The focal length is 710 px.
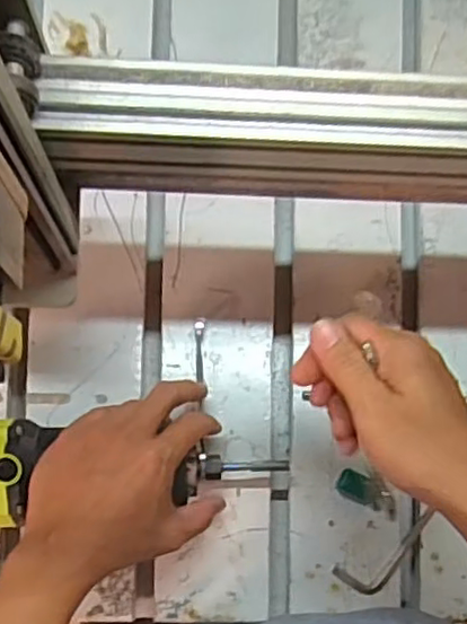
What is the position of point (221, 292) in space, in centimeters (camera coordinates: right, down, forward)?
(-0.9, -1.1, 58.5)

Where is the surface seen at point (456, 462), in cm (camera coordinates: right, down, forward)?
(11.4, 7.8, 35.3)

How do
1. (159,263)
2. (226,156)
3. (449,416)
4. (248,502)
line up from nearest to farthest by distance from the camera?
(449,416), (226,156), (248,502), (159,263)

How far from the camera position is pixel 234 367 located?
0.568 meters

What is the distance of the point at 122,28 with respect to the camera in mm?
647

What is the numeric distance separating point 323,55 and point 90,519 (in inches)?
16.84

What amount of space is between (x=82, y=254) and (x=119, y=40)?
0.601 feet

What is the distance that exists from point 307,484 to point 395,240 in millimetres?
210

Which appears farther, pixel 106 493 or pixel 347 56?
pixel 347 56

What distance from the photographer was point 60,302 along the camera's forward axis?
0.461 meters

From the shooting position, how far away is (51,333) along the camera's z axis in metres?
0.570

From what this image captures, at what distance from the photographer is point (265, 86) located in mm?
392

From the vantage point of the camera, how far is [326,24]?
0.650 meters

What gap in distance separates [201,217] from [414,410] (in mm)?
295

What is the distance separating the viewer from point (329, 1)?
2.156 ft

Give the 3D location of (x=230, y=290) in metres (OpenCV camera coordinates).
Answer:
(-0.002, -0.012, 0.586)

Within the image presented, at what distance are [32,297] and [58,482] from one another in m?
0.116

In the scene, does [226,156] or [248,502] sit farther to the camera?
[248,502]

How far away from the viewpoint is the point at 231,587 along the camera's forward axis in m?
0.519

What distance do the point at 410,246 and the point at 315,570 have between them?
281mm

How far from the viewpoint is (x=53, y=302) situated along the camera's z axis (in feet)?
1.504

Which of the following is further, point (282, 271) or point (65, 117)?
point (282, 271)

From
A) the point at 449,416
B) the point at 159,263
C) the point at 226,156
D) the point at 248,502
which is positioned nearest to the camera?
the point at 449,416
